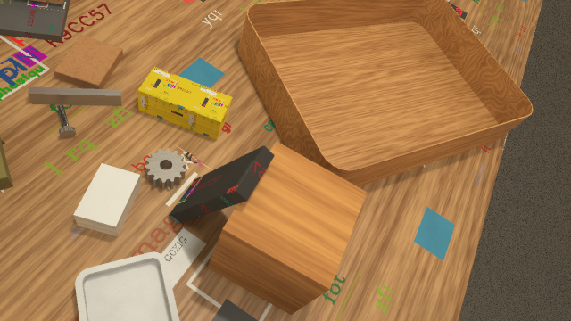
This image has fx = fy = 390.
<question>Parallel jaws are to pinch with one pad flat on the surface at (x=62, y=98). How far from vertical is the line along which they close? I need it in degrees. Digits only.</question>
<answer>88</answer>
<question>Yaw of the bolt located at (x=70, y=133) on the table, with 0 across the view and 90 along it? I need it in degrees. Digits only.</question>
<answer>64</answer>
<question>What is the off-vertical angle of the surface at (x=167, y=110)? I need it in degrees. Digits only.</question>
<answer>0</answer>
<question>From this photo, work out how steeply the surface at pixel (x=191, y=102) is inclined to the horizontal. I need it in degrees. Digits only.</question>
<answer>0</answer>
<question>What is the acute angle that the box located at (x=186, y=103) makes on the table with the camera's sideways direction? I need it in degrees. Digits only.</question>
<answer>15</answer>
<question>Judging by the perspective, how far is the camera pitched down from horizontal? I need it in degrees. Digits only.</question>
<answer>55</answer>
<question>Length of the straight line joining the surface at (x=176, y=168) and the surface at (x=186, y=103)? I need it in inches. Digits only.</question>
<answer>2.8</answer>
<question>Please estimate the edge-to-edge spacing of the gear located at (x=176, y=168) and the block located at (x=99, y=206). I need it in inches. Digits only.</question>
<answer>0.3</answer>
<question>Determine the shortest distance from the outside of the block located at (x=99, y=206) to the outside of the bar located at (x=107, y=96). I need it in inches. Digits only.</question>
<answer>3.4</answer>
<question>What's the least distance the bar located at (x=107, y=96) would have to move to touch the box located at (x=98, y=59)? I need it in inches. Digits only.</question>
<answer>0.3</answer>
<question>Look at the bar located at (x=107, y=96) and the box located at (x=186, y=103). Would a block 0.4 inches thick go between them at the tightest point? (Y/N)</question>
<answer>Y</answer>
